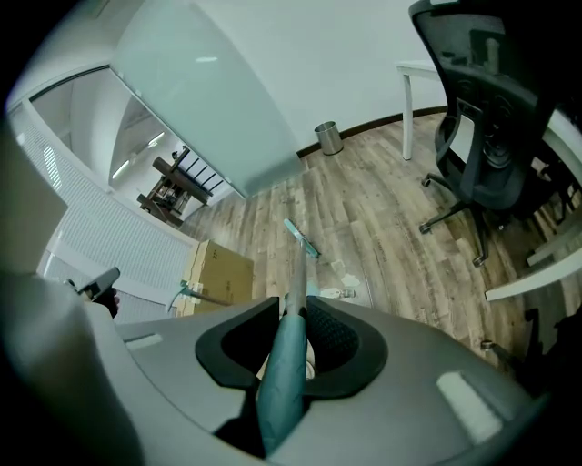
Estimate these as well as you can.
Along the camera's viewing axis, the spot at (x=278, y=207) is 135cm out.
The distance from the spot at (x=363, y=133) to the spot at (x=416, y=214) is 120cm.
A straight line from the spot at (x=223, y=251) to the spot at (x=370, y=225) would be 100cm long.
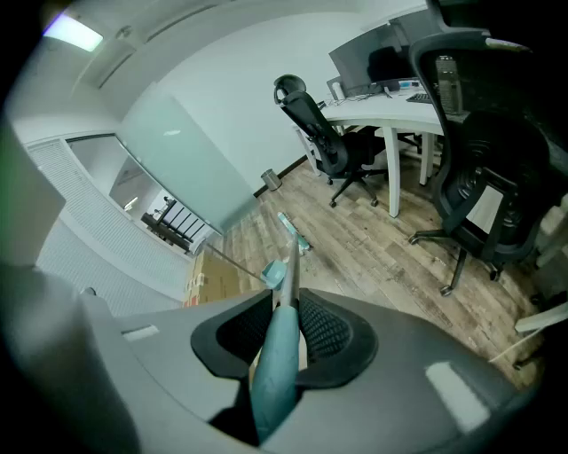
Along the camera's viewing axis, the spot at (x=195, y=277) is 95cm out.
The distance from the spot at (x=330, y=152) to the spot at (x=311, y=215) is 64cm.
A straight line from the spot at (x=226, y=135) to the spot at (x=317, y=224) would be 182cm long.
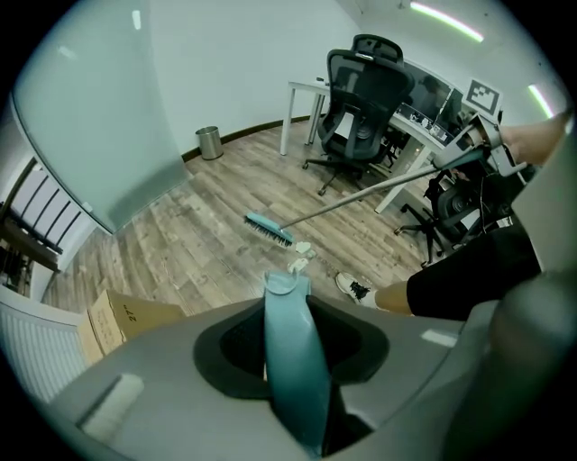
Along the camera's viewing axis, the spot at (x=255, y=183) is 109cm out.
The distance from the spot at (x=167, y=257) to the spot at (x=332, y=173) is 158cm.
A straight line from the spot at (x=207, y=295) to the spot at (x=240, y=238) would be 38cm long.
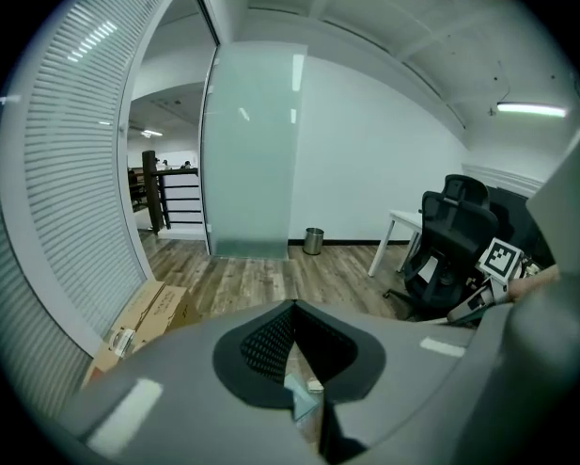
Along the camera's viewing axis, the spot at (x=359, y=294) is 118cm out.
The distance from the spot at (x=364, y=243) to the spot at (x=370, y=136) is 156cm.
A straight line from the spot at (x=275, y=283) to the spot at (x=387, y=291) would be 106cm long.
